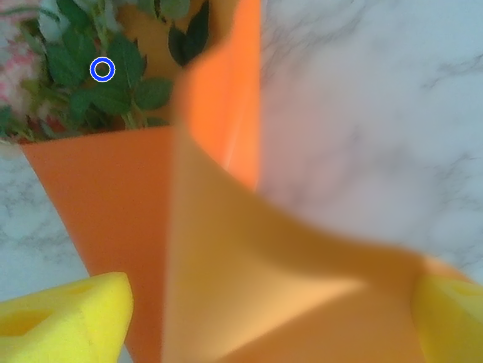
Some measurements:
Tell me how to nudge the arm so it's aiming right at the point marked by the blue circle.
Correction is 16.9 cm to the left and 2.1 cm up.
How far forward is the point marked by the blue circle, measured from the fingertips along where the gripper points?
Around 26.4 cm forward.
